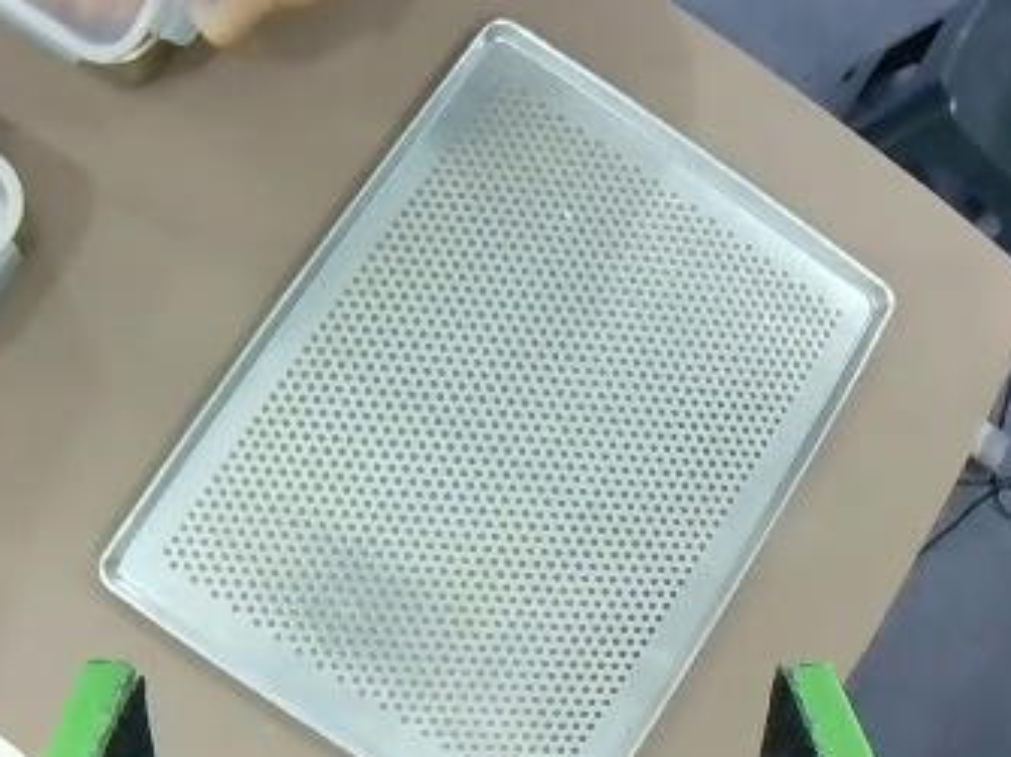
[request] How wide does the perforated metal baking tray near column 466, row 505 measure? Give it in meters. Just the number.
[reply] 0.31
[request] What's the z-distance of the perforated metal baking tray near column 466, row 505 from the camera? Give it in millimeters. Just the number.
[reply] 606
